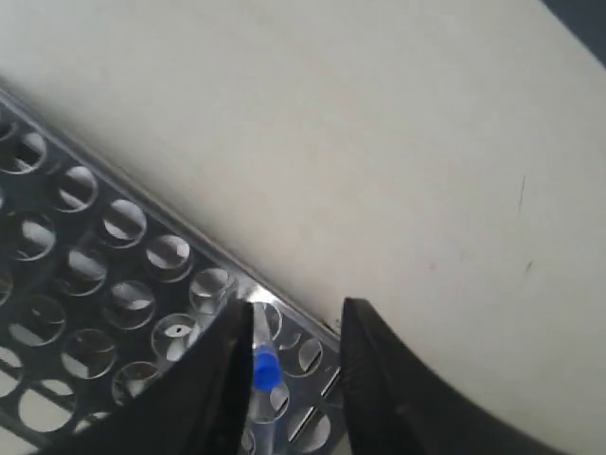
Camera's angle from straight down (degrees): 16
